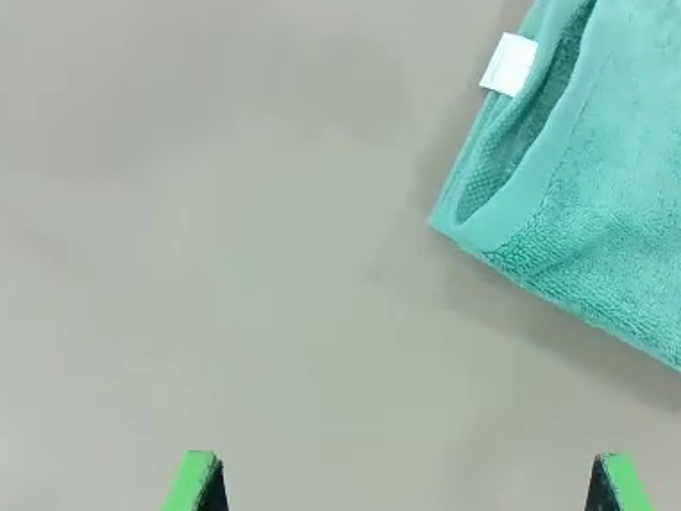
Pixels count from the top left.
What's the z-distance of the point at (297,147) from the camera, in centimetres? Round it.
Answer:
I'd estimate 32 cm.
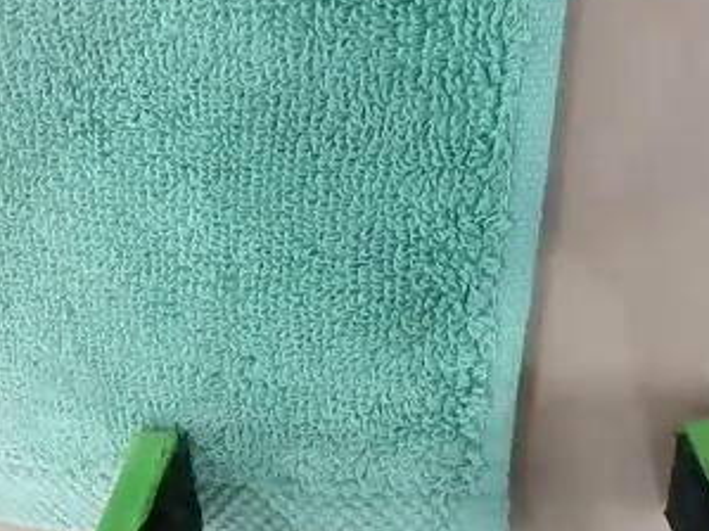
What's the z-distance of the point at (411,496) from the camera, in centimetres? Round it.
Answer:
I'd estimate 15 cm.
